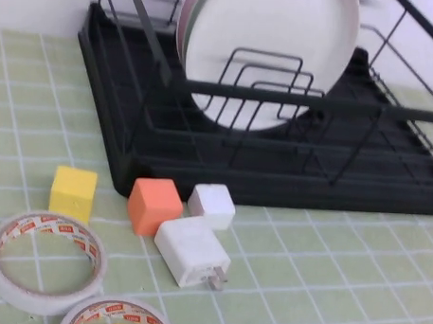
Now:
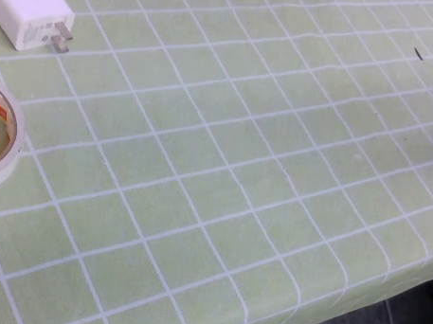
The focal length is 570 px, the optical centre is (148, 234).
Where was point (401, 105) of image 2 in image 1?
out of view
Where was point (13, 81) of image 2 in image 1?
[174, 315]
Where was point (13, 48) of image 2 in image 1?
[176, 285]
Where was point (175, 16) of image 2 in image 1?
[317, 259]
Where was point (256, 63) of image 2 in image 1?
[394, 306]
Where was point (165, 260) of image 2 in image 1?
out of view
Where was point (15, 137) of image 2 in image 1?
out of view
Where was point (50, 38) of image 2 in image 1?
[207, 277]
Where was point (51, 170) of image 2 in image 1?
out of view
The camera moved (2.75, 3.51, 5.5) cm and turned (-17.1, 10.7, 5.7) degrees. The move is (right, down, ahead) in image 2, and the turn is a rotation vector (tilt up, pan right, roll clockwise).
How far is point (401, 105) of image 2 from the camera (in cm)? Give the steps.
In image 1: out of view, so can't triangulate
Estimated depth ≈ 55.3 cm
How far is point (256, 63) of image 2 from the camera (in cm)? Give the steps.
In image 1: (394, 306)
Lens distortion: small
Corrected for the turn = (394, 306) rotated by (17.1, -10.7, -5.7) degrees = (275, 116)
Disparity in y = 116 - 63 = 53 px
Pixels from centre = 116 - 234 = -118 px
Depth = (focal length × move down - pixels from centre × move ahead) / disparity = (570 × 3.51 - (-118) × 5.5) / 53 = (2000.7 - (-649)) / 53 = 2649.7 / 53 = 50.0 cm
